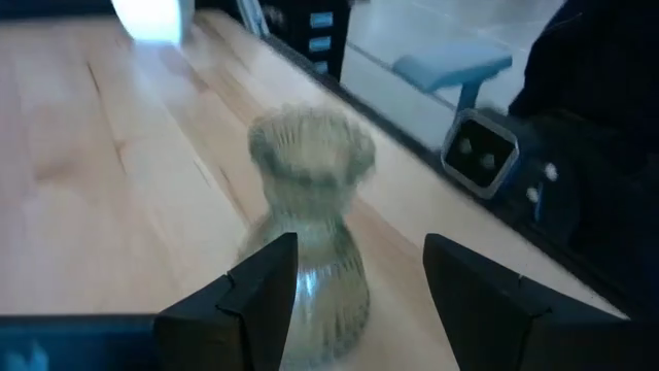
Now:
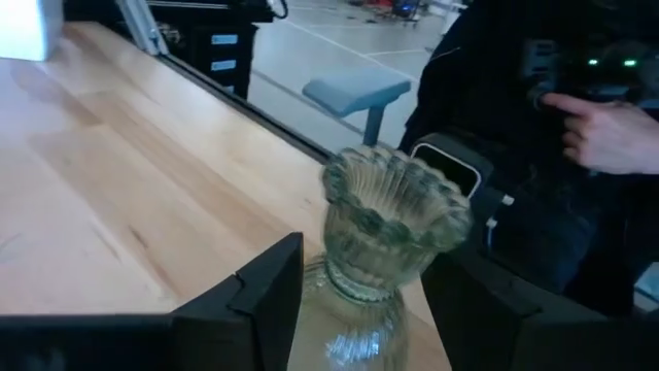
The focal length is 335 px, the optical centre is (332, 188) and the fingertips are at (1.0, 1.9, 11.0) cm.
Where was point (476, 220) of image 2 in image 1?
[507, 190]
